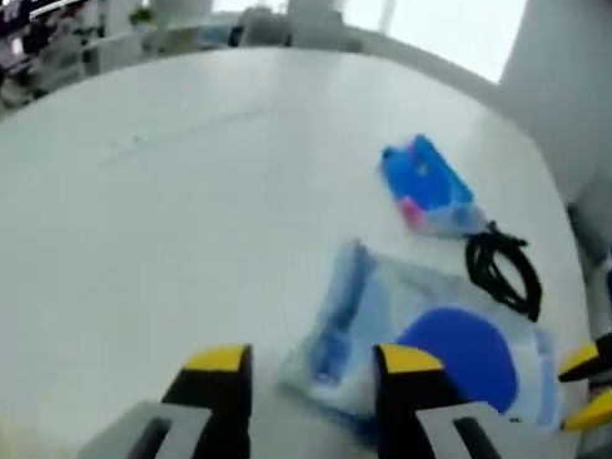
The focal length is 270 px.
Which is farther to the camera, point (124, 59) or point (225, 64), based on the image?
point (124, 59)

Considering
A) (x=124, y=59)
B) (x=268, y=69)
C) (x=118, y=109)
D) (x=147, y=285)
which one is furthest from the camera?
(x=124, y=59)

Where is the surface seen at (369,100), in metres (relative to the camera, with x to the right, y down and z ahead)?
(0.140, -0.285, 0.528)

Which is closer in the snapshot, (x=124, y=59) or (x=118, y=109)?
(x=118, y=109)

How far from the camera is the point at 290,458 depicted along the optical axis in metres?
0.095

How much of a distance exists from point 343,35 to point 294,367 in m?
1.743

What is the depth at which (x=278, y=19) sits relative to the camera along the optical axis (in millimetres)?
1637

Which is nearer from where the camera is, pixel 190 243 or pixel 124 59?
pixel 190 243

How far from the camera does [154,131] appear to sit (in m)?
0.283

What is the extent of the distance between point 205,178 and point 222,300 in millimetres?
129

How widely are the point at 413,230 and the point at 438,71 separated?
2.303 metres

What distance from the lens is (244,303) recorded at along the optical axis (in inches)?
6.09

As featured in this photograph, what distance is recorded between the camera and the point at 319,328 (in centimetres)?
13.9

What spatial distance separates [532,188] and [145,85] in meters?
0.870

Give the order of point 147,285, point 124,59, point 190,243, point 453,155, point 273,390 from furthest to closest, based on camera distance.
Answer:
point 124,59, point 453,155, point 190,243, point 147,285, point 273,390

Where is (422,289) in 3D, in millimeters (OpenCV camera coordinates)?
(81, 42, 170)

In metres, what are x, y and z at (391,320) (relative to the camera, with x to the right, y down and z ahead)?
(0.052, 0.056, 0.151)

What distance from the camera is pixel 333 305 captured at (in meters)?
0.150

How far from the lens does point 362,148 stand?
1.094 ft

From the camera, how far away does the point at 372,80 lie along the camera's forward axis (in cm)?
72.2

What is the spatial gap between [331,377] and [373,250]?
0.365 ft

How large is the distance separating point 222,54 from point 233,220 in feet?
2.615

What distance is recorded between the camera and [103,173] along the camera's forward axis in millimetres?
215
